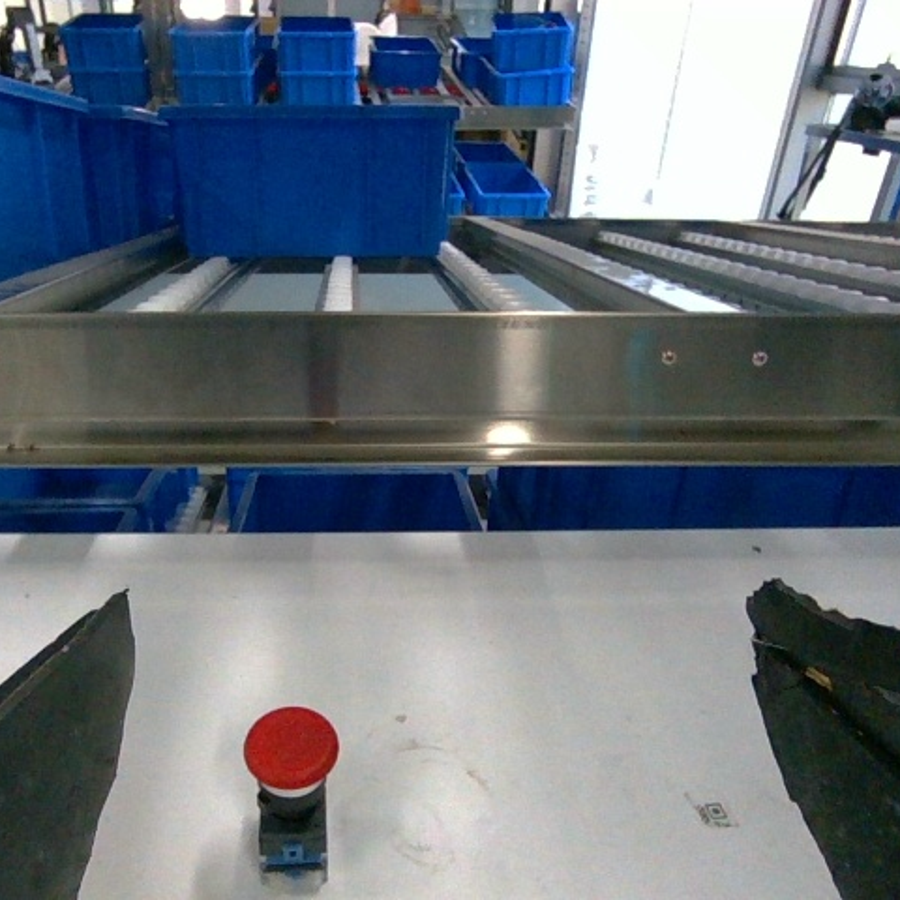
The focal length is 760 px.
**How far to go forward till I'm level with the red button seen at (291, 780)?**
approximately 11.5 centimeters

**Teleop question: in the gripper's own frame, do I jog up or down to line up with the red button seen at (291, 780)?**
down

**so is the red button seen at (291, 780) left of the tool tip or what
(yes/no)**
yes

